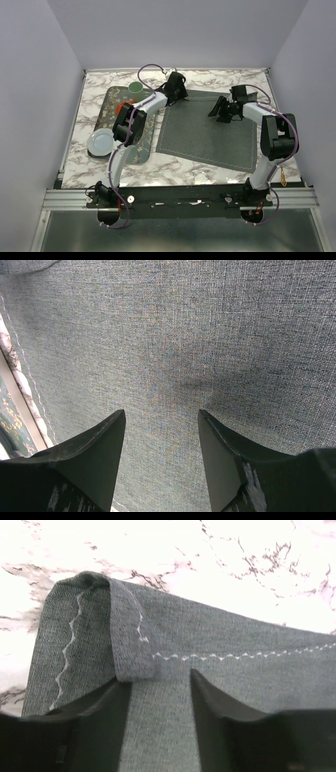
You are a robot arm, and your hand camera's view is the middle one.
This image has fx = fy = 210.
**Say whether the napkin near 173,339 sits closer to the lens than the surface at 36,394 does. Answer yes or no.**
yes

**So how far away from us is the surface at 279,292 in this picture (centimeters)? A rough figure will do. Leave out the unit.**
10

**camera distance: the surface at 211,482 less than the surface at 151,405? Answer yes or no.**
yes

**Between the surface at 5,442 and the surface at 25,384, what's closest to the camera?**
surface at 25,384

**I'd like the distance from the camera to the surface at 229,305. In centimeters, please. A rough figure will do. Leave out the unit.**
12

